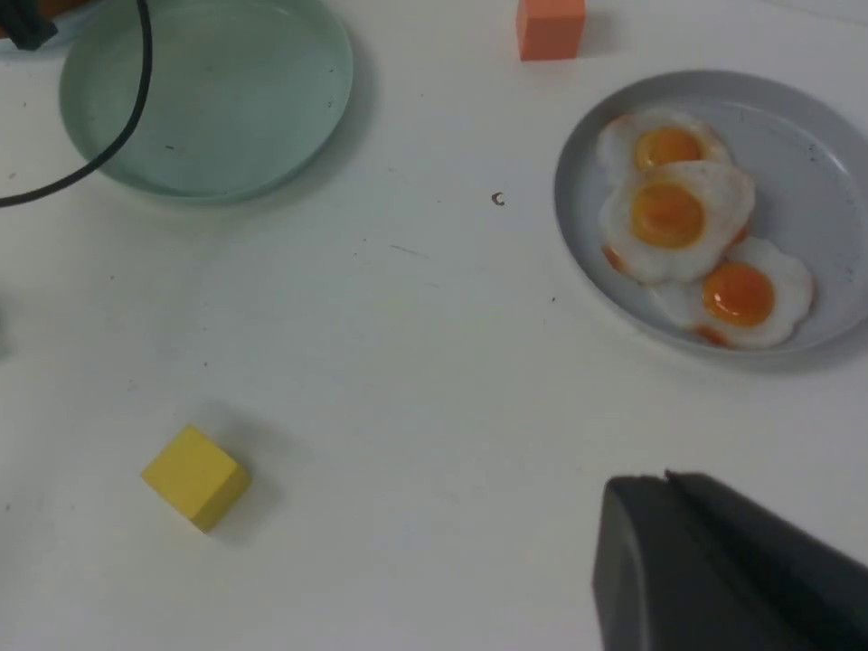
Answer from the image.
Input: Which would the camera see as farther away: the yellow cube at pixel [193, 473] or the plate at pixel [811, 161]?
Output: the plate
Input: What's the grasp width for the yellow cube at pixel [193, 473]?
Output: 4.4 cm
